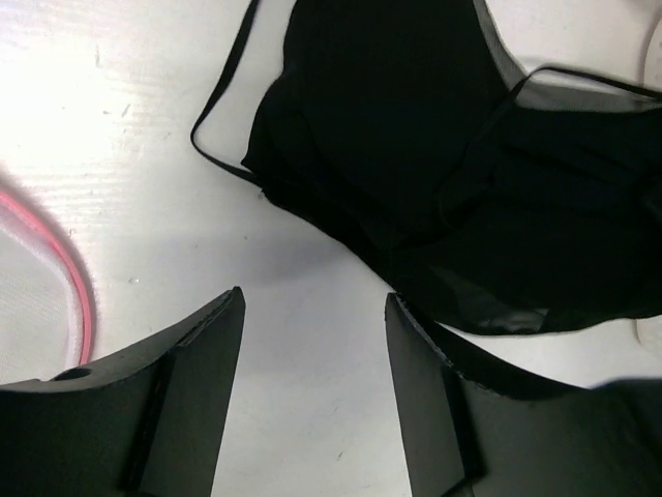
The bag at (498, 192) sits 172 mm from the gripper's fingertips.
Along the tool axis, the thin strap at (246, 25) sits beyond the tool tip by 122 mm.
Measured left/right from the fingertips, the thin strap at (246, 25) sits 35 mm to the left.
